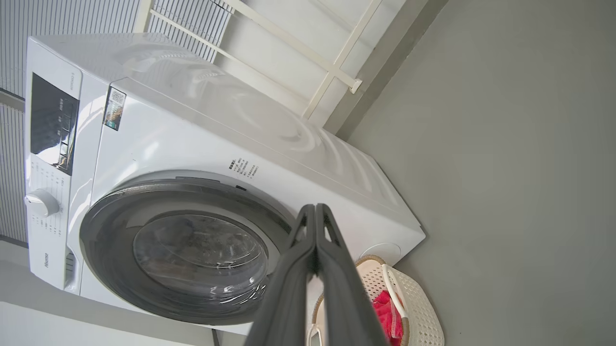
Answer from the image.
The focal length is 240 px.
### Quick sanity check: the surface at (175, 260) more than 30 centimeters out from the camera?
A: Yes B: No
A

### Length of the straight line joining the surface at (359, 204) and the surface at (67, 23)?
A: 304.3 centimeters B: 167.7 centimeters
B

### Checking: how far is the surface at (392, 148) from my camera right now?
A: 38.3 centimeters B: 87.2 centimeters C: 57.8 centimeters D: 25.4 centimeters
B

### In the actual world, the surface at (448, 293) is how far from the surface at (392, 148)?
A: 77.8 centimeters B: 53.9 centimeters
B

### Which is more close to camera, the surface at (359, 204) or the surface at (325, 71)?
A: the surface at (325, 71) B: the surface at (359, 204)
B

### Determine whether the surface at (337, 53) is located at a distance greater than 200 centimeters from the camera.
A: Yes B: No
B

